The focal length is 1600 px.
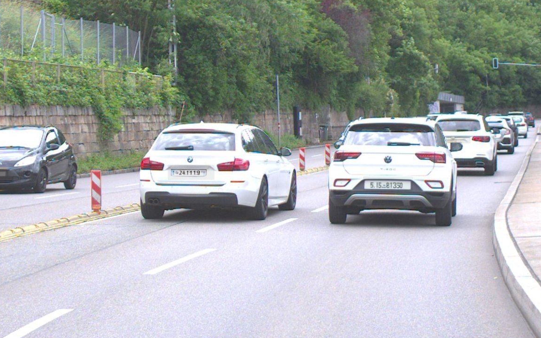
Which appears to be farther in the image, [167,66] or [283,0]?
[283,0]

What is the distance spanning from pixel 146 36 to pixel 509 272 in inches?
1973

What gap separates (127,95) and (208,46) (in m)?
12.6

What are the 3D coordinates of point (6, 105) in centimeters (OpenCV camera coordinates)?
(-670, -161, 4042)

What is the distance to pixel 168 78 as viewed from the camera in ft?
190

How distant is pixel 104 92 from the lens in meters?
49.2

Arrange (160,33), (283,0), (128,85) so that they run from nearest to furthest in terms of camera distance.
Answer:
(128,85) < (160,33) < (283,0)

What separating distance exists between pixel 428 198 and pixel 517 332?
10.5m

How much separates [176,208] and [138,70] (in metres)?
30.8

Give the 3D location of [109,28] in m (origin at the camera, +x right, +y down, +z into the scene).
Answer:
(-6.61, -5.72, 65.26)

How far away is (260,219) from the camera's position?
76.9 ft

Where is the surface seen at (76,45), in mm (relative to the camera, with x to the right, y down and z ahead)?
(-6337, -4037, 52191)

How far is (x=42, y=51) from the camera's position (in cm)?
4842

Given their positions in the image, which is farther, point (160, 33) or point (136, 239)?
point (160, 33)

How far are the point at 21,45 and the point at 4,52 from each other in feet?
20.1

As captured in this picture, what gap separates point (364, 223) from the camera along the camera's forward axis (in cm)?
2376

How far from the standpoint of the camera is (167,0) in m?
63.3

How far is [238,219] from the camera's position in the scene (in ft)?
79.9

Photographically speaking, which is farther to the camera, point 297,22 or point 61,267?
point 297,22

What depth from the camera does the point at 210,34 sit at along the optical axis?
64.3 metres

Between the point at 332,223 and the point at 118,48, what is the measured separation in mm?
39148

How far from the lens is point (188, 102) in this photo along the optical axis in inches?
2454

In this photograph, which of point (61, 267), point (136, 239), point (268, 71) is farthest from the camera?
point (268, 71)
